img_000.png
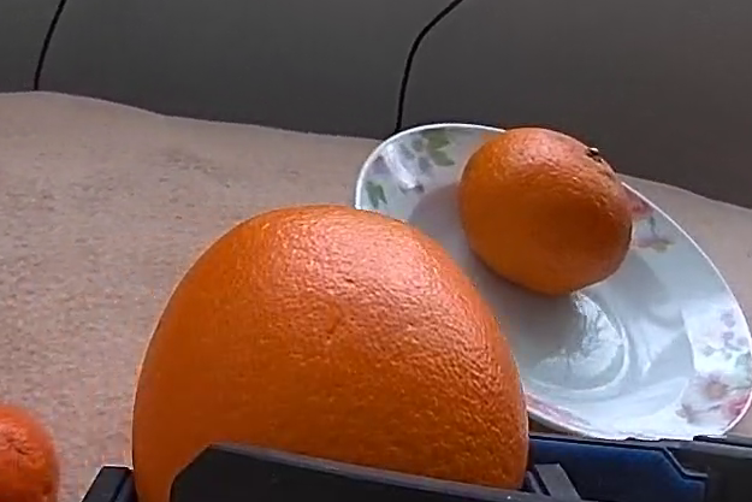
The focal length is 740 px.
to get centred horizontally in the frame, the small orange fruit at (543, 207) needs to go left.
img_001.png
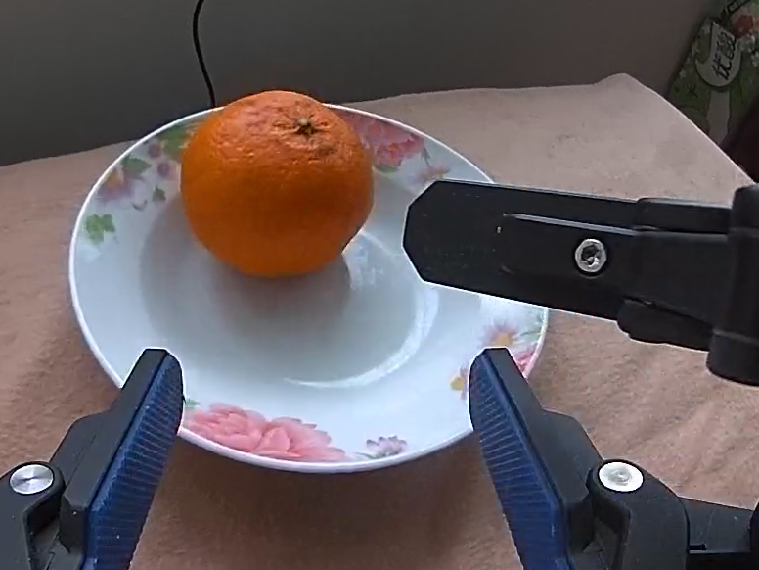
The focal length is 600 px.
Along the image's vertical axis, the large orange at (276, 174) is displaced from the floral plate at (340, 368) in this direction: up.
